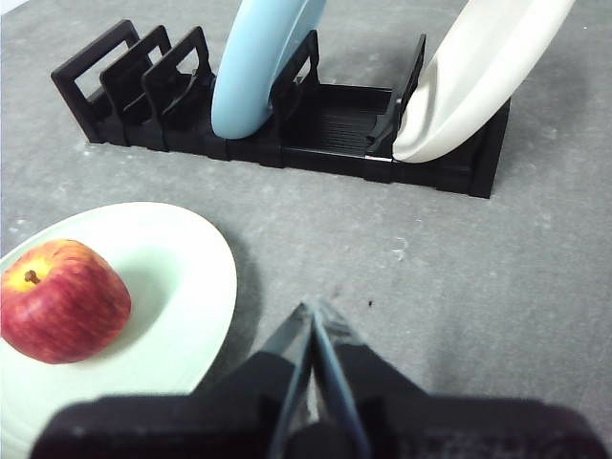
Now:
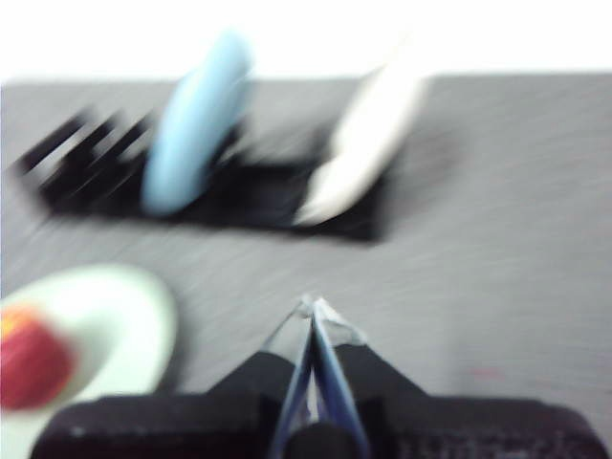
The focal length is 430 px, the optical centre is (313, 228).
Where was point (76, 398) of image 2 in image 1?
[125, 351]
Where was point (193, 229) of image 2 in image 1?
[255, 164]
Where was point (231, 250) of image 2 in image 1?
[300, 191]
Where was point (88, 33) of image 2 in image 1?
out of view
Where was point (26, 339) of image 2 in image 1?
[67, 284]
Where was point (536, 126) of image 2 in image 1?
out of view
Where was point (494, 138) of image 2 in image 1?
out of view
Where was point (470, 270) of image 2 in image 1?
[608, 237]
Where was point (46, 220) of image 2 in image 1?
[91, 142]
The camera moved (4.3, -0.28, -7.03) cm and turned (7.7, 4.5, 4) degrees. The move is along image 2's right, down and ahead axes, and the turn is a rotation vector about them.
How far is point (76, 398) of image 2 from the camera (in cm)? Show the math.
In image 1: (125, 351)
Lens distortion: small
Without the rotation = (125, 351) rotated by (-7.7, -4.5, -4) degrees = (84, 438)
Disparity in y = 438 − 398 = 40 px
Pixels from centre = 438 − 228 = 210 px
Depth = (focal length × move down − pixels from centre × move ahead) / disparity = (430 × (-0.28) − 210 × (-7.03)) / 40 = (-120.4 − (-1476.3)) / 40 = 1355.9 / 40 = 33.9 cm
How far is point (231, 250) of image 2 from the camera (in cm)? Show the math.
In image 1: (300, 191)
Lens distortion: small
Without the rotation = (300, 191) rotated by (-7.7, -4.5, -4) degrees = (266, 251)
Disparity in x = 266 − 231 = 35 px
Pixels from centre = 266 − 313 = -47 px
Depth = (focal length × move right − pixels from centre × move ahead) / disparity = (430 × 4.3 − (-47) × (-7.03)) / 35 = (1849 − 330.41) / 35 = 1518.59 / 35 = 43.4 cm
